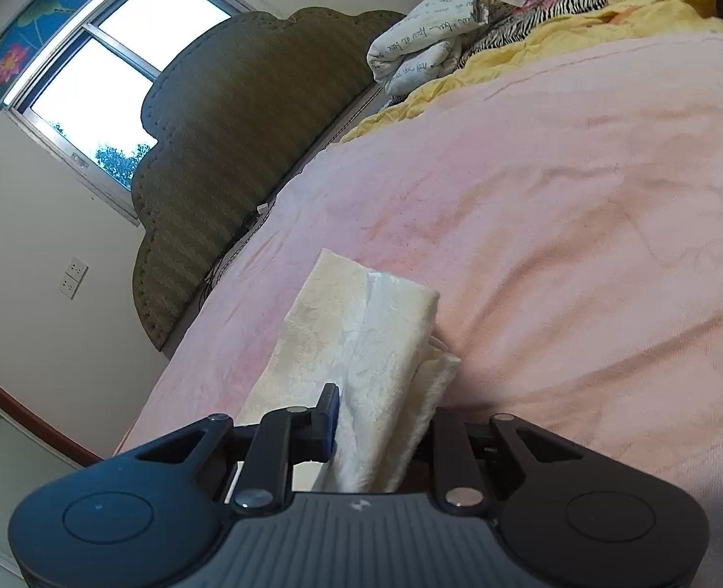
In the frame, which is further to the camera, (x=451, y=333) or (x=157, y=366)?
(x=157, y=366)

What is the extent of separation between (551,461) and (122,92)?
1.927 m

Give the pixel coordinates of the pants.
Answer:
(378,333)

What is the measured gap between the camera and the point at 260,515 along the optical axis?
5.1cm

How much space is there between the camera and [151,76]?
124.0cm

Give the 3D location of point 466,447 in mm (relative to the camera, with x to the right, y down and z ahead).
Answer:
(24, 35, 74)

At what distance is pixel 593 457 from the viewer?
0.059 m

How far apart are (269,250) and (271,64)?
1.241 m

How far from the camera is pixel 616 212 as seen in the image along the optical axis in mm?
106

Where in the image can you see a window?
(91, 84)

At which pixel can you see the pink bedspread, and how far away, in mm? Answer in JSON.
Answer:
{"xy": [579, 204], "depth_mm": 120}

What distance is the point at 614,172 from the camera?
114mm

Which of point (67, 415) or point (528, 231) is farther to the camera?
point (67, 415)

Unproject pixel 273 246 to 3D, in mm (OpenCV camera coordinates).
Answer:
(-126, -68, 500)

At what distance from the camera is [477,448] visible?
8.0 cm

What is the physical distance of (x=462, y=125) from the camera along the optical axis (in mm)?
267

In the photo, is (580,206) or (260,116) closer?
(580,206)

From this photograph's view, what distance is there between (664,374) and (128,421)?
186.6 centimetres

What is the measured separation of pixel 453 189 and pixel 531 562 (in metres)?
0.199

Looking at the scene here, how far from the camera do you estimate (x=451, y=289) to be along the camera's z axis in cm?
15.4
